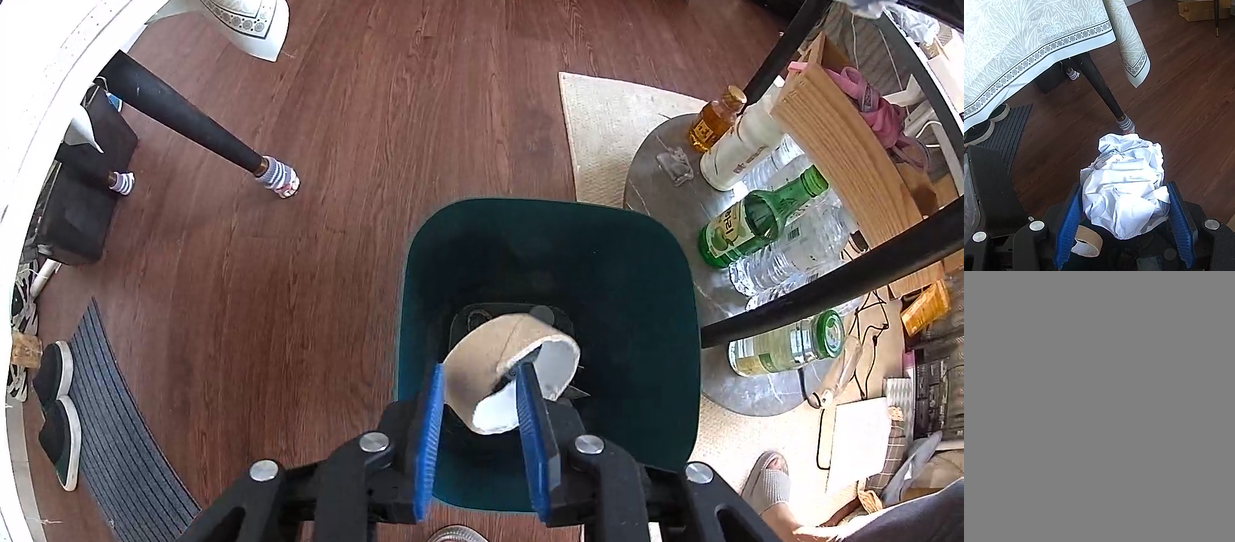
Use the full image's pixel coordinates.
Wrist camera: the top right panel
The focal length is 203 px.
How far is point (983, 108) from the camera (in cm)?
32.5
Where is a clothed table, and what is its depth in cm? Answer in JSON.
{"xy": [976, 26], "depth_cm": 24.1}
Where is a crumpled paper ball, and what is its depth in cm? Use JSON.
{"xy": [1126, 188], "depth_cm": 9.9}
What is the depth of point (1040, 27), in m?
0.33
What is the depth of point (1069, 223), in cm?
8.5
